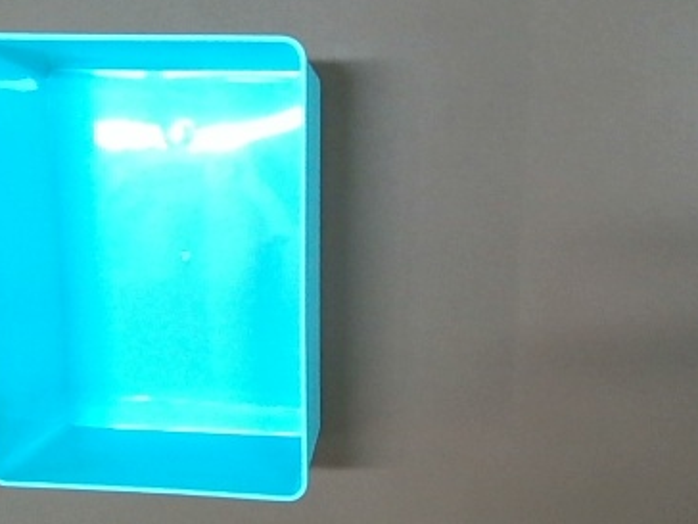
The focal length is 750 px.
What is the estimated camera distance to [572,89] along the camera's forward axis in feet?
1.857

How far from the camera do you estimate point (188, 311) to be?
636 mm

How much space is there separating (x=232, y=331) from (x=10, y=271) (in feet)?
0.566

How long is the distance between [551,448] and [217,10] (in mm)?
443

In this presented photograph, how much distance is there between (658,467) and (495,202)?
0.856ft

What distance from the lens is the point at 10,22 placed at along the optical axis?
0.624 m

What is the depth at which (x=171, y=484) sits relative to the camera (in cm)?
55.9

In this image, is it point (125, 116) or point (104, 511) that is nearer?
point (125, 116)

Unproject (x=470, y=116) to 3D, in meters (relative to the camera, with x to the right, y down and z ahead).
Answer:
(0.096, -0.113, 0.580)

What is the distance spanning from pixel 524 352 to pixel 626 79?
0.228m

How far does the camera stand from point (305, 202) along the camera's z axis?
50.7 cm

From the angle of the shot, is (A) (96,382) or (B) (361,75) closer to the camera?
(B) (361,75)

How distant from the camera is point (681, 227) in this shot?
1.858 ft

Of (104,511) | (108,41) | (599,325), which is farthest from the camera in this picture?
(104,511)

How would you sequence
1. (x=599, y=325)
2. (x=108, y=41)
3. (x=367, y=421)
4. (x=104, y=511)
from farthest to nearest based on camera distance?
(x=104, y=511)
(x=367, y=421)
(x=599, y=325)
(x=108, y=41)

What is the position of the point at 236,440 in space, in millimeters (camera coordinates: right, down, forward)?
(-94, 151, 631)

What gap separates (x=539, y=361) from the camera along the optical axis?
59.6 cm

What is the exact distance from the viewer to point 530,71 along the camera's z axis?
22.41 inches

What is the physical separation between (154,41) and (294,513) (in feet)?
1.299

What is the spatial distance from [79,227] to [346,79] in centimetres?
25.3

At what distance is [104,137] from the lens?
62.6cm

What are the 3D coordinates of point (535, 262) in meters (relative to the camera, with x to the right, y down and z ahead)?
(0.150, 0.000, 0.587)

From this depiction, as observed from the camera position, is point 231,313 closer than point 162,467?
No
